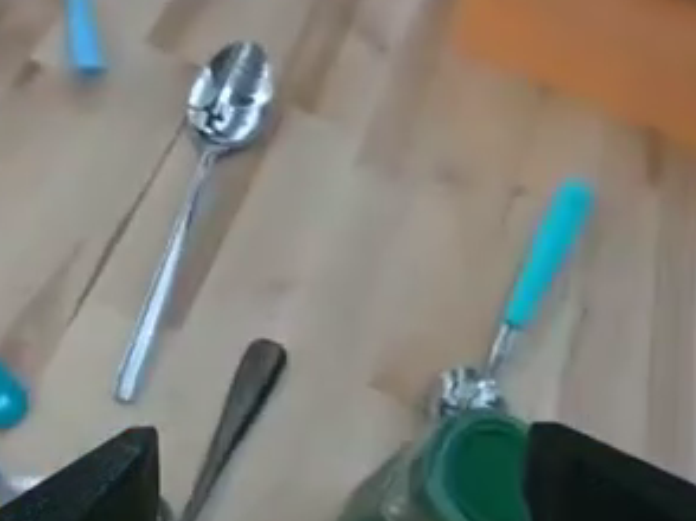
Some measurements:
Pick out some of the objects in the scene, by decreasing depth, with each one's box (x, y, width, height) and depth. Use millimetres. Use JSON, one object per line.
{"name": "teal handle utensil", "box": [504, 180, 90, 152], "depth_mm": 408}
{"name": "blue handle spoon", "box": [433, 180, 161, 237], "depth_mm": 408}
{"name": "silver metal spoon", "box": [114, 43, 161, 360], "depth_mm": 384}

